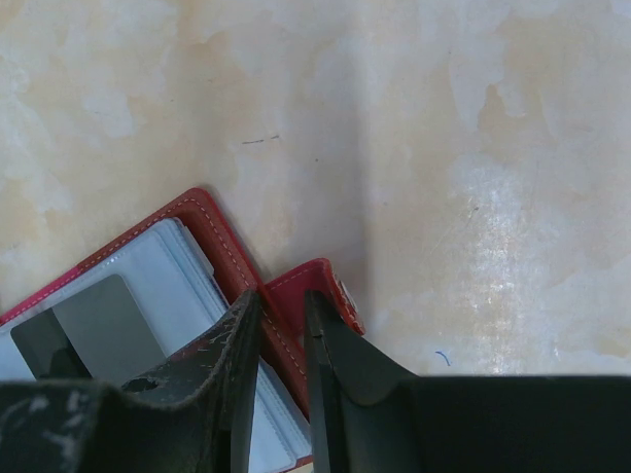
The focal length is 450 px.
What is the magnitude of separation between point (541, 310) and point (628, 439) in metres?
0.123

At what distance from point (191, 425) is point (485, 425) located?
0.118 ft

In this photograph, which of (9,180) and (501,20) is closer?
(501,20)

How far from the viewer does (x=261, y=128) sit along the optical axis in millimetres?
147

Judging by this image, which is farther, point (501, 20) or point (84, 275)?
point (84, 275)

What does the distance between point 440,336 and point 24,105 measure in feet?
0.558

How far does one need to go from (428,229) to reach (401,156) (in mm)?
25

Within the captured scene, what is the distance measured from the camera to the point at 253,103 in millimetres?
146

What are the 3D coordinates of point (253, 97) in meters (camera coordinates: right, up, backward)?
(-0.021, 0.046, -0.146)

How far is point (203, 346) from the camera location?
0.310 feet

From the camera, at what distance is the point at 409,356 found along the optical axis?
153mm

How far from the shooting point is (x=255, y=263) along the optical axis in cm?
15.5

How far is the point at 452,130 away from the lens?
0.457ft

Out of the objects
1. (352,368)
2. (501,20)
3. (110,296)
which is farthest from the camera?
(110,296)

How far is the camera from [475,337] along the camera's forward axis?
0.149 metres

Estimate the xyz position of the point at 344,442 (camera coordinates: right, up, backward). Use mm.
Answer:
(4, -31, -67)

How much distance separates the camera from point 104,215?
0.160 metres

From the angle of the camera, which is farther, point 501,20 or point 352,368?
point 501,20

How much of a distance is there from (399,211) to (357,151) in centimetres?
2.4

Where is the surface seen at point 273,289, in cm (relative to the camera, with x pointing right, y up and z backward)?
(-1.5, -1.8, -15.2)

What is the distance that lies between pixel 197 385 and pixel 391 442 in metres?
0.037

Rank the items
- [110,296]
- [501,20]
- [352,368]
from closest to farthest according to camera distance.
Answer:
[352,368] → [501,20] → [110,296]

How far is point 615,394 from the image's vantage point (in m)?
0.035
